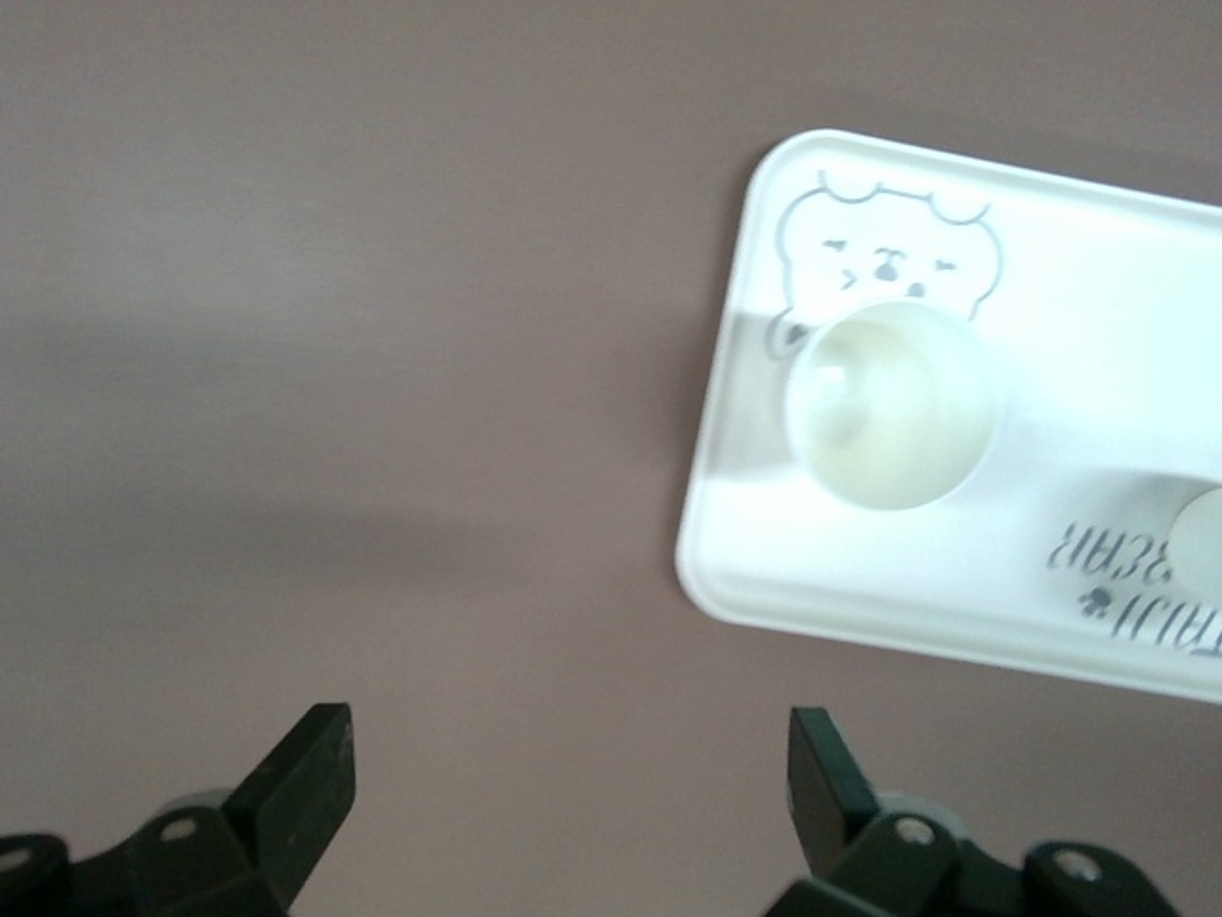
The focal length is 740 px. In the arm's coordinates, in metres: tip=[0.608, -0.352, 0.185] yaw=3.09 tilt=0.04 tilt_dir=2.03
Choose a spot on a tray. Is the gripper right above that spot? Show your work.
Tray: at (1108, 365)
Where the gripper would land: (587, 550)
Offset right in the image ≈ 0.242 m
Offset up in the image ≈ 0.082 m
Image right, in the arm's axes = (cos(yaw), sin(yaw)) = (cos(3.09), sin(3.09)) = (-0.999, 0.052)
Image up, in the arm's axes = (-sin(yaw), cos(yaw)) = (-0.052, -0.999)
Move = offset right × image right + offset up × image up = 0.242 × (-0.999, 0.052) + 0.082 × (-0.052, -0.999) = (-0.246, -0.069) m
New position = tip + move = (0.608, -0.352) + (-0.246, -0.069) = (0.362, -0.421) m
Length of the move = √((-0.246)² + (-0.069)²) = 0.255 m
Lined up (within 0.02 m)? 0.255 ≥ 0.02, so no
